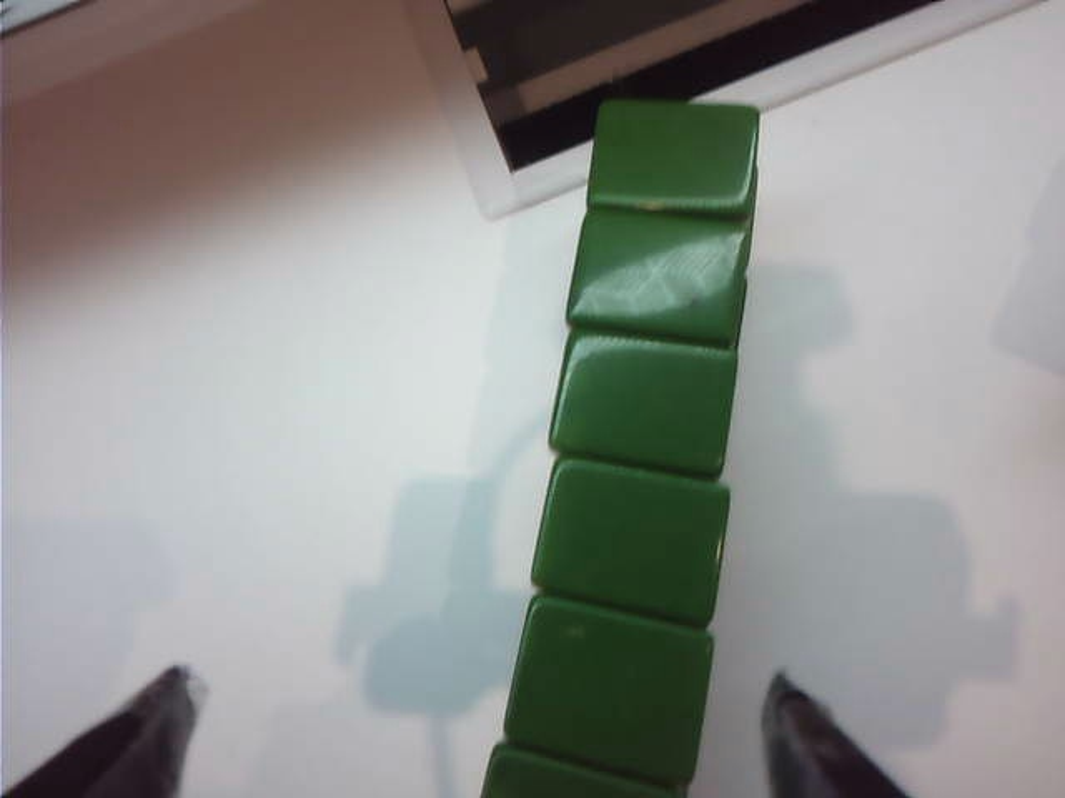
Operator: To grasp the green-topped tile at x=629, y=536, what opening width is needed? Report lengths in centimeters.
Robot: My estimate is 4.2 cm.
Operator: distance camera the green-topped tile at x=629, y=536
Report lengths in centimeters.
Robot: The camera is 17.8 cm from the green-topped tile at x=629, y=536.
